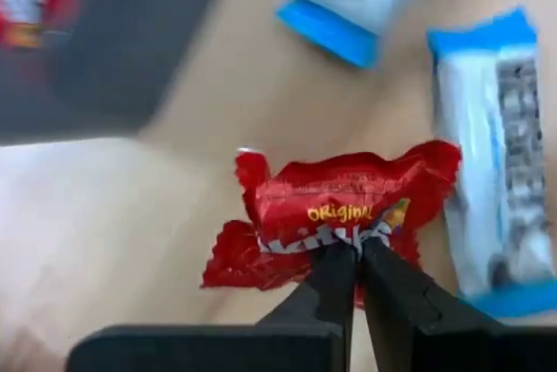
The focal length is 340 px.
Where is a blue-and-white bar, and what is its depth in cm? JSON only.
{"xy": [497, 168], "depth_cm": 9.4}
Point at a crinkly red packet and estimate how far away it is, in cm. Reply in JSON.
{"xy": [334, 206], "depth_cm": 9.6}
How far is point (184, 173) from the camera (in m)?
0.135
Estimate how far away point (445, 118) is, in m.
0.098
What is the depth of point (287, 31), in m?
0.118
